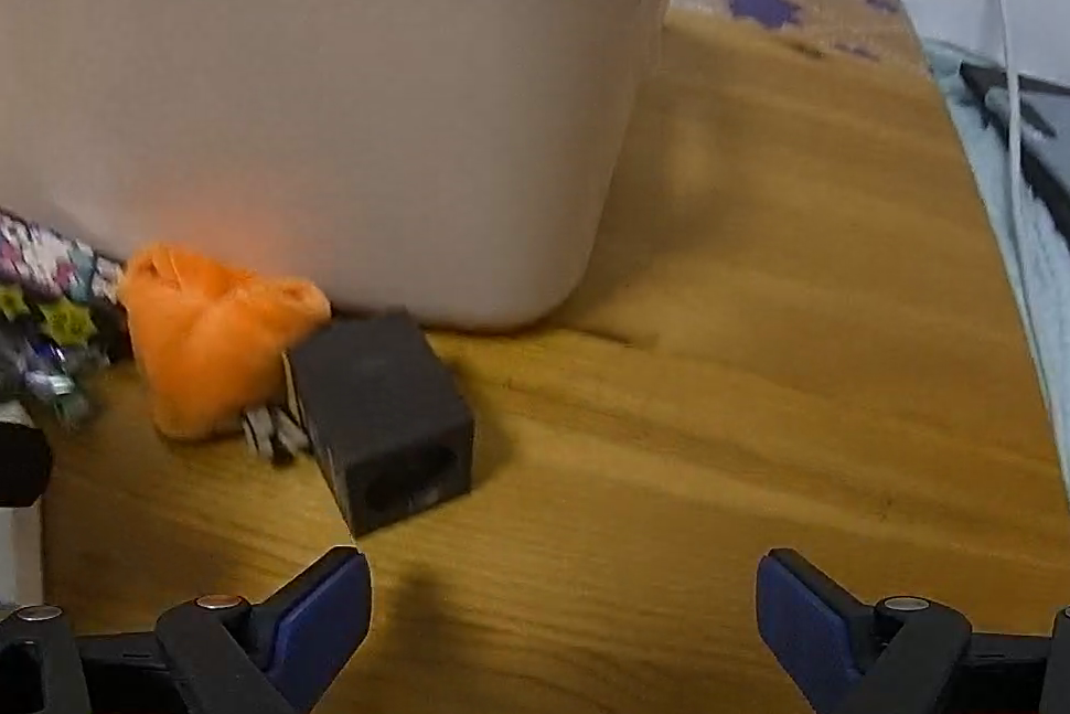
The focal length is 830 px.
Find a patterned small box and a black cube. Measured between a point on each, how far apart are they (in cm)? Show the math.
Patterned small box: at (39, 266), depth ≈ 19.1 cm
Black cube: at (387, 416), depth ≈ 18.1 cm
Gap across the image ≈ 11.2 cm
Depth gap = 19.1 - 18.1 = 1.0 cm
Straight-line distance = sqrt(gap across the image^2 + depth gap^2) = sqrt(11.2^2 + 1.0^2) = 11.2 cm
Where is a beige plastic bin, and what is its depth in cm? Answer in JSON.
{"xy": [250, 61], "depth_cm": 16.4}
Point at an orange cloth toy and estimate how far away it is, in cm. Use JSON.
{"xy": [206, 338], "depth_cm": 19.1}
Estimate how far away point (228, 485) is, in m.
0.199
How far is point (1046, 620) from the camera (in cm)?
20.2
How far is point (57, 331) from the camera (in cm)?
20.0
